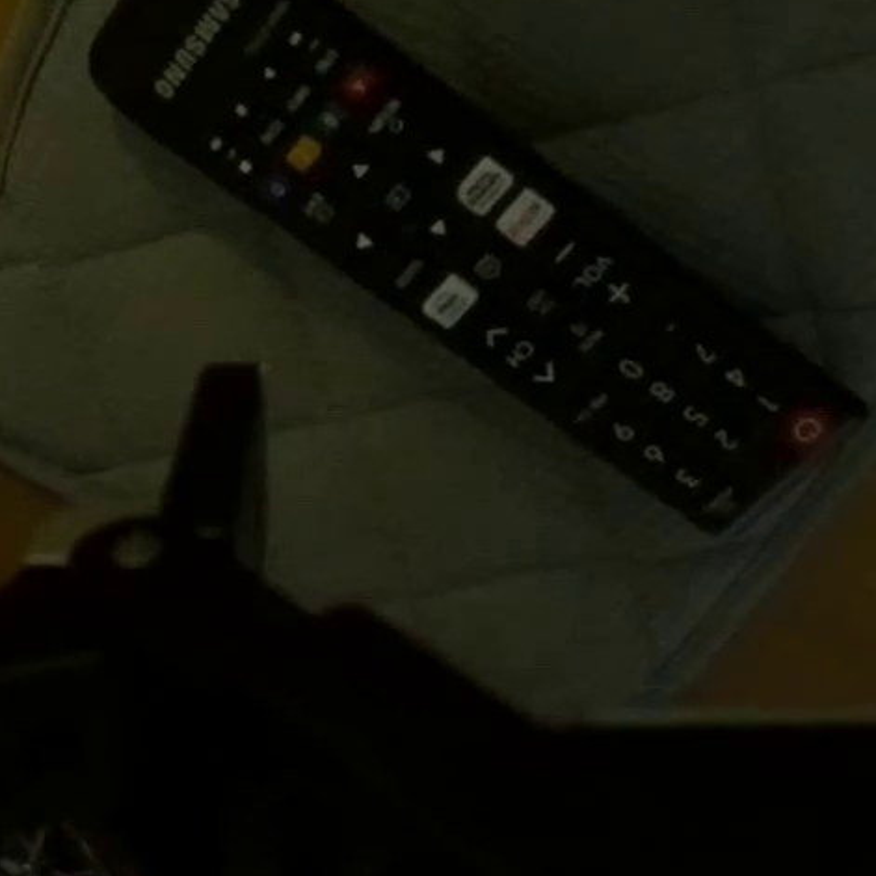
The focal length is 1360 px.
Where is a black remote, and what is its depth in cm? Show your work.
Pixel: (244, 66)
Edges: (406, 314), (530, 152)
Apparent size = sqrt((530 - 406)**2 + (314 - 152)**2) = 204 px
Real size ~ 4.2 cm
Distance = focal length * real size / apparent size = 1360 * 4.2 / 204 = 28.0 cm
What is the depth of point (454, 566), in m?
0.327
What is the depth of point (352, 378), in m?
0.311
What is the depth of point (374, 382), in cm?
31.1
